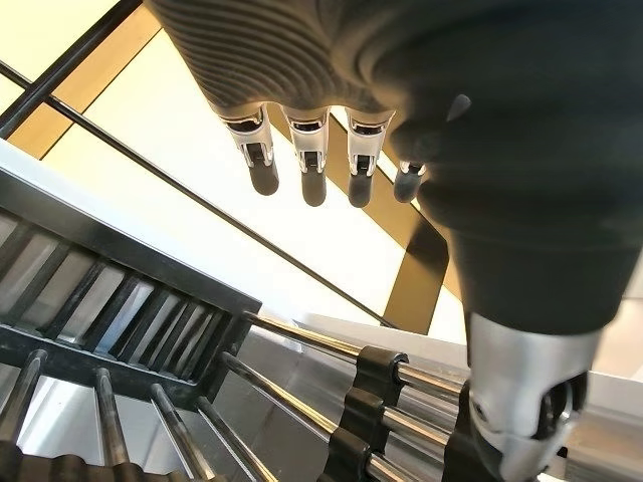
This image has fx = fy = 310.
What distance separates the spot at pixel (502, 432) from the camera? Roughly 7.4 centimeters.
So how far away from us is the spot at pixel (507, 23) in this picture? Depth: 4.4 centimeters.
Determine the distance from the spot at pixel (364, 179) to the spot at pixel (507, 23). It comes to 12.8 centimeters.
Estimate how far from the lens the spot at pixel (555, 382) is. 6.5 centimeters, roughly.
